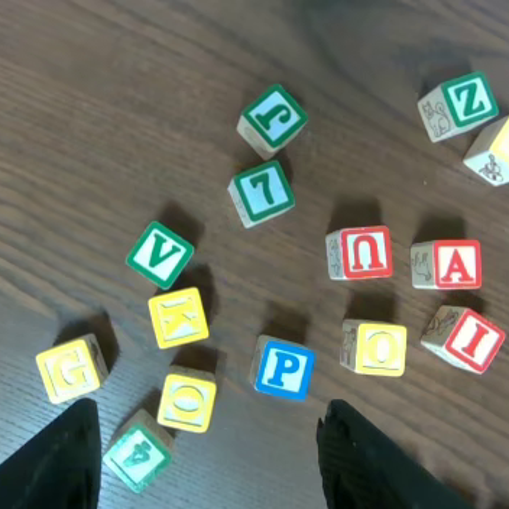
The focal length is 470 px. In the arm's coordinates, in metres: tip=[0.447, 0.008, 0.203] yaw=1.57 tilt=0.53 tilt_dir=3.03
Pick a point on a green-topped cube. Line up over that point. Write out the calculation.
Green-topped cube: pixel (272, 120)
Going straight down, the gripper lands at: (183, 340)
Offset right in the picture ≈ 0.051 m
Offset up in the picture ≈ 0.130 m
Picture right, in the arm's axes = (cos(yaw), sin(yaw)) = (cos(1.57), sin(1.57)) = (0.001, 1.000)
Picture up, in the arm's axes = (-sin(yaw), cos(yaw)) = (-1.000, 0.001)
Move = offset right · picture right + offset up · picture up = 0.051 · (0.001, 1.000) + 0.130 · (-1.000, 0.001) = (-0.130, 0.051) m
Target = tip + move = (0.447, 0.008) + (-0.130, 0.051) = (0.317, 0.059) m
Distance to move = √((-0.130)² + 0.051²) = 0.140 m
Lined up before moving (within 0.02 m)? 0.140 ≥ 0.02, so no
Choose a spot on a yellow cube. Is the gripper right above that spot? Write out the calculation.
Yellow cube: pixel (177, 308)
Going straight down, the gripper lands at: (183, 340)
Offset right in the picture ≈ -0.004 m
Offset up in the picture ≈ 0.018 m
Picture right, in the arm's axes = (cos(yaw), sin(yaw)) = (cos(1.57), sin(1.57)) = (0.001, 1.000)
Picture up, in the arm's axes = (-sin(yaw), cos(yaw)) = (-1.000, 0.001)
Move = offset right · picture right + offset up · picture up = -0.004 · (0.001, 1.000) + 0.018 · (-1.000, 0.001) = (-0.018, -0.004) m
Target = tip + move = (0.447, 0.008) + (-0.018, -0.004) = (0.429, 0.004) m
Distance to move = √((-0.018)² + (-0.004)²) = 0.018 m
Lined up (within 0.02 m)? 0.018 < 0.02, so yes
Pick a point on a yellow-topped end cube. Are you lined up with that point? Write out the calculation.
Yellow-topped end cube: pixel (190, 389)
Going straight down, the gripper lands at: (183, 340)
Offset right in the picture ≈ 0.004 m
Offset up in the picture ≈ -0.028 m
Picture right, in the arm's axes = (cos(yaw), sin(yaw)) = (cos(1.57), sin(1.57)) = (0.001, 1.000)
Picture up, in the arm's axes = (-sin(yaw), cos(yaw)) = (-1.000, 0.001)
Move = offset right · picture right + offset up · picture up = 0.004 · (0.001, 1.000) + (-0.028) · (-1.000, 0.001) = (0.028, 0.004) m
Target = tip + move = (0.447, 0.008) + (0.028, 0.004) = (0.475, 0.012) m
Distance to move = √(0.028² + 0.004²) = 0.028 m
Lined up (within 0.02 m)? 0.028 ≥ 0.02, so no
